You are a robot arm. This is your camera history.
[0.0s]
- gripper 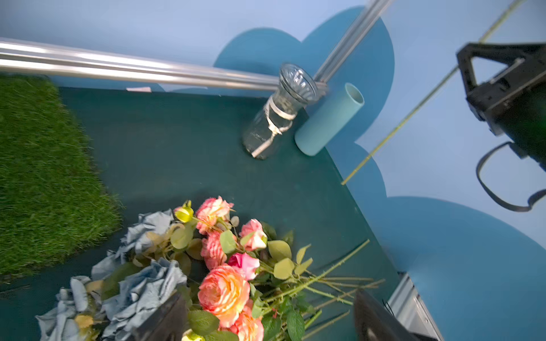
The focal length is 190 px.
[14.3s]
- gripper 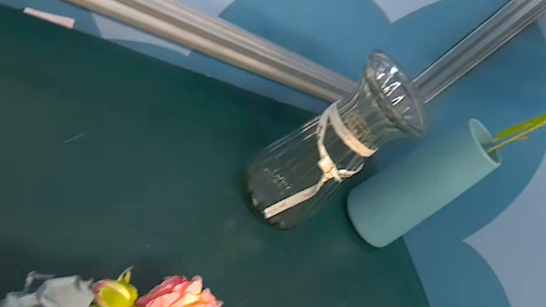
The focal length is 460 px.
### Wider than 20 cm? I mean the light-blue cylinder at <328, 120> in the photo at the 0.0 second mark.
No

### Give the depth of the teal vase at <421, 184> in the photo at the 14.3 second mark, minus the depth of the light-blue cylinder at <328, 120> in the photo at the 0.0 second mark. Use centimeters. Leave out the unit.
9.2

